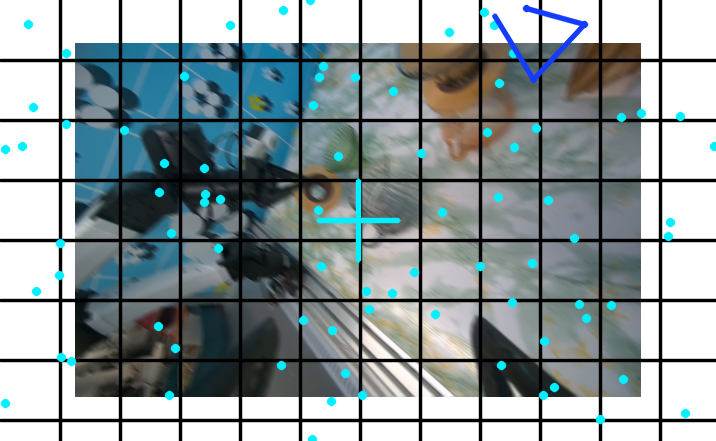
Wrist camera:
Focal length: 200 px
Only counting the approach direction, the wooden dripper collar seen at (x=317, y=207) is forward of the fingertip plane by 31.5 cm.
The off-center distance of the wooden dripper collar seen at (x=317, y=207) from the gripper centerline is 11.5 cm to the left.
